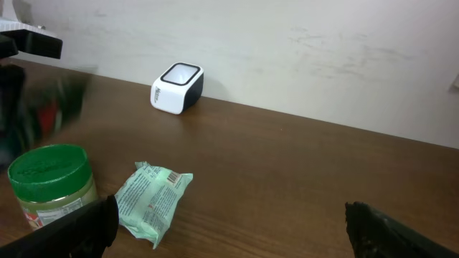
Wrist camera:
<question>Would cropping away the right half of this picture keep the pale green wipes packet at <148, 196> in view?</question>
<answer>yes</answer>
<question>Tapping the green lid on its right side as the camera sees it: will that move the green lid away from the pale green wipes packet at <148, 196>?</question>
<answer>yes</answer>
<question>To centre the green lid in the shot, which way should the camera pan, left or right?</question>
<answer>left</answer>
